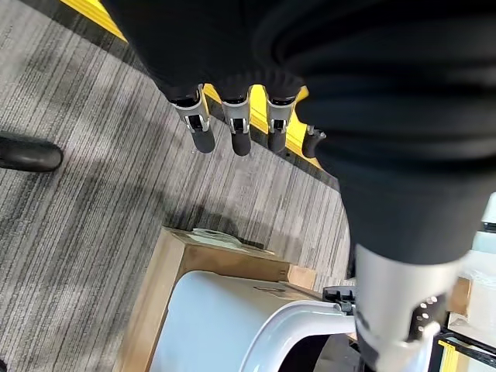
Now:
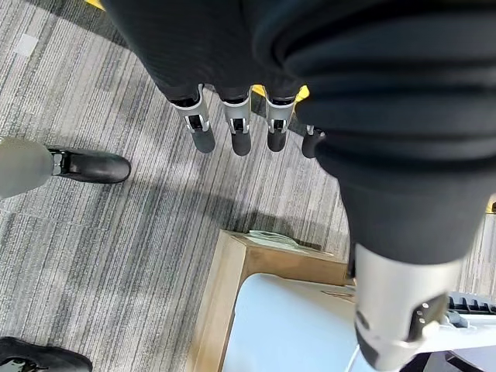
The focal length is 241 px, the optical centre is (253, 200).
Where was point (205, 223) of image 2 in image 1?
[146, 219]
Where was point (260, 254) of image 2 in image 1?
[199, 252]
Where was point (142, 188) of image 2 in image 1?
[75, 179]
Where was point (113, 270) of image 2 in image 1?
[36, 265]
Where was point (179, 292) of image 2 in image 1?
[111, 290]
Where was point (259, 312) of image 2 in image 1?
[188, 309]
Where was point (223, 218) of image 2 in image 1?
[166, 215]
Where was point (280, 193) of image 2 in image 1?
[228, 193]
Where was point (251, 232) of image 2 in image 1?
[195, 230]
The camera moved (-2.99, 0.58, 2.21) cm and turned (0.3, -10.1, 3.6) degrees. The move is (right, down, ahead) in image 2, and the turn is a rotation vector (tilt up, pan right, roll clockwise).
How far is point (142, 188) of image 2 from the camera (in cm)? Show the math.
Same point in image 1: (75, 179)
Lens distortion: small
Without the rotation = (75, 179) rotated by (-0.3, 10.1, -3.6) degrees = (133, 191)
Parallax in x = 133 - 142 = -9 px, too small to triangulate
Depth: about 55.5 cm
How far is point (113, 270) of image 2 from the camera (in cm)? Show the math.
Same point in image 1: (36, 265)
Lens distortion: small
Without the rotation = (36, 265) rotated by (-0.3, 10.1, -3.6) degrees = (106, 269)
Parallax in x = 106 - 113 = -7 px, too small to triangulate
Depth: about 54.0 cm
